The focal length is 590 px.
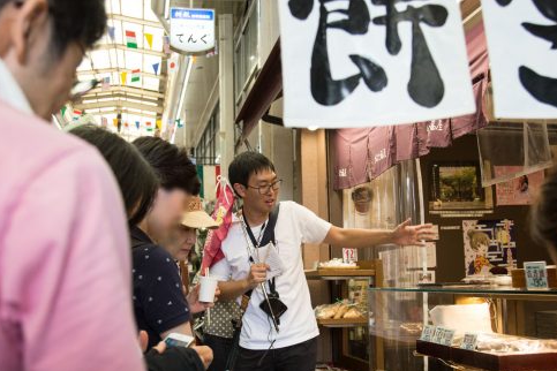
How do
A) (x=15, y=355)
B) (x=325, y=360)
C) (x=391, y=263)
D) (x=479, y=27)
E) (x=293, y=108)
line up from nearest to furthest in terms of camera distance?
(x=15, y=355) → (x=293, y=108) → (x=479, y=27) → (x=391, y=263) → (x=325, y=360)

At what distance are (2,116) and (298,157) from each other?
7050 millimetres

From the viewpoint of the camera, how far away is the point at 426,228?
3365 mm

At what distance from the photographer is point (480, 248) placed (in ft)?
24.1

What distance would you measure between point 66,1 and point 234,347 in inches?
134

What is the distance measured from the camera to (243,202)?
168 inches

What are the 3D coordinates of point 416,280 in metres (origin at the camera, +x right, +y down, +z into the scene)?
(1.26, 0.87, 5.38)

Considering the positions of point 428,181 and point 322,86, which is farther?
point 428,181

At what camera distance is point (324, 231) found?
167 inches

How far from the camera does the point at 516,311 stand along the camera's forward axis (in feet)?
10.2

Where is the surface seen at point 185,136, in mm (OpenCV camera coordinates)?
(-3429, -1785, 21974)

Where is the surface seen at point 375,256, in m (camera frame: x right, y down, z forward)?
(1.05, 0.77, 6.39)

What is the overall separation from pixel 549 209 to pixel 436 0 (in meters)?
0.75

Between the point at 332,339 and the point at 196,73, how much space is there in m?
9.09

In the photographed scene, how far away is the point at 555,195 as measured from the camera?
1.49 meters

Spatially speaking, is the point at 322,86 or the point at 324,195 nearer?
the point at 322,86

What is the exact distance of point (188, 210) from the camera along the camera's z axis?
10.6 ft

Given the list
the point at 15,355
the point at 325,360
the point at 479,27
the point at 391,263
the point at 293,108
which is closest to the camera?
the point at 15,355

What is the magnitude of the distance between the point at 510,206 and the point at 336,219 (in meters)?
2.23

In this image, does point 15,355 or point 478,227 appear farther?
point 478,227

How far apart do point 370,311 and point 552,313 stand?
1.11 metres

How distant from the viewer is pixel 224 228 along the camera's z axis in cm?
428

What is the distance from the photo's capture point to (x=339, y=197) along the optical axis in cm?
717
